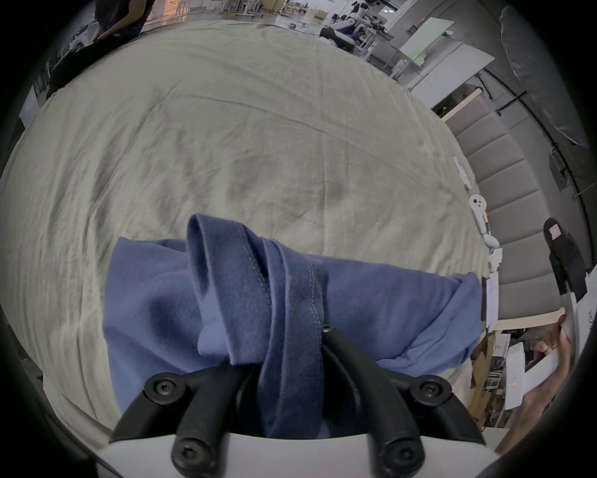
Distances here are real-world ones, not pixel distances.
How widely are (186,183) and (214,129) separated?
58mm

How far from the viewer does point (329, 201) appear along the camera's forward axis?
15.6 cm

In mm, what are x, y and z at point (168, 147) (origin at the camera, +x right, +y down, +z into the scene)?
(-114, -80, 113)

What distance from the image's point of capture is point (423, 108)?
530 millimetres

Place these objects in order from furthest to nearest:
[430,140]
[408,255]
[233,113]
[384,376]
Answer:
[430,140], [408,255], [233,113], [384,376]

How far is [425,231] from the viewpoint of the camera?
20.7 centimetres

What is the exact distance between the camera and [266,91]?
16.7 cm

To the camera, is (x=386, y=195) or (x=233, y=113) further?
(x=386, y=195)

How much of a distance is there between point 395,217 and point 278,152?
0.473 feet

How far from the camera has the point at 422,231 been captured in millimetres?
203

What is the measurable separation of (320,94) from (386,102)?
0.237m

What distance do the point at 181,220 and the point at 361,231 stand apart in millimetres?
156

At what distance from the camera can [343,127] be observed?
0.645ft

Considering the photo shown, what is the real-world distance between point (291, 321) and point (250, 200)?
0.100m

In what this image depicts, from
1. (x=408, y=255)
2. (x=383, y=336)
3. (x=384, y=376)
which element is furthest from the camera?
(x=408, y=255)

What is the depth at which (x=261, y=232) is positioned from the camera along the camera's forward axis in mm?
135

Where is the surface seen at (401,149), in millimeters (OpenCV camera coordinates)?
(177, -155, 246)

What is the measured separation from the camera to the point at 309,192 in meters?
0.152

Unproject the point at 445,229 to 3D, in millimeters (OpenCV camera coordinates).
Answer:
(257, -19, 241)

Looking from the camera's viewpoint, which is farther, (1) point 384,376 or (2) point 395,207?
(2) point 395,207

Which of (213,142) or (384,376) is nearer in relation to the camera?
(384,376)

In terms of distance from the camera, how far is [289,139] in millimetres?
155

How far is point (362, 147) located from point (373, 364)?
226 millimetres
